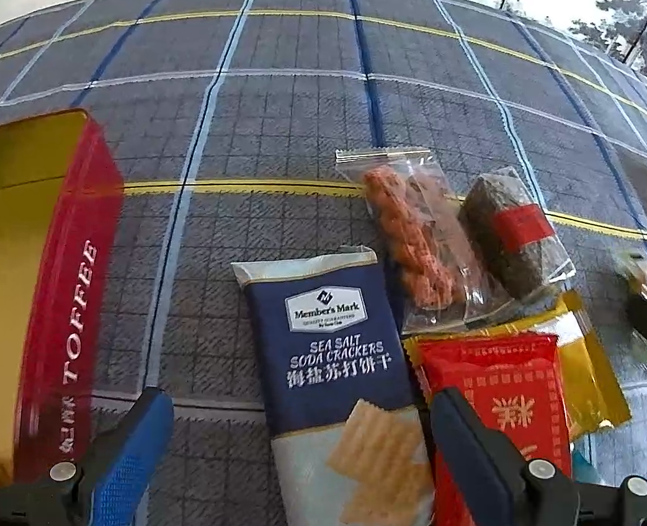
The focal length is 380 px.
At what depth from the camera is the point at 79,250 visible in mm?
130

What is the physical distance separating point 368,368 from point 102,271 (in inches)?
4.83

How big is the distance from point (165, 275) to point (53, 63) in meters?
0.27

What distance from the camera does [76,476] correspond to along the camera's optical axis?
0.200 feet

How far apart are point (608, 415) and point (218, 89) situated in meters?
0.29

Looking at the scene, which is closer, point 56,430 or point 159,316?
point 56,430

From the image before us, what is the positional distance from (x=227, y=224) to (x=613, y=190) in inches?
10.98

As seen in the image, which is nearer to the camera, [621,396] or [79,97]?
[621,396]

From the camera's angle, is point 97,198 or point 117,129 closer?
point 97,198

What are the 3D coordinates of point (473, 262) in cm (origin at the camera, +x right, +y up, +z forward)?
(6.5, 0.1, 15.8)

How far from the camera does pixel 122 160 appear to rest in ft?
0.63

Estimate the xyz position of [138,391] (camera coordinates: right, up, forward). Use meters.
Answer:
(-0.074, -0.051, 0.134)

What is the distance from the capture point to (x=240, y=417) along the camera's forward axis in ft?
0.44

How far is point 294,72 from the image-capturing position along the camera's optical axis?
244 millimetres

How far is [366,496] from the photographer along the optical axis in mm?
111

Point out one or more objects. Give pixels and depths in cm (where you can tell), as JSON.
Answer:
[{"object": "red band", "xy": [510, 232]}, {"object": "red packet", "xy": [497, 420]}, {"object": "blue sea salt cracker pack", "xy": [335, 363], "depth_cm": 13.3}]

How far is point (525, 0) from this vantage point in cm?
76.1

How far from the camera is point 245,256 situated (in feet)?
0.56
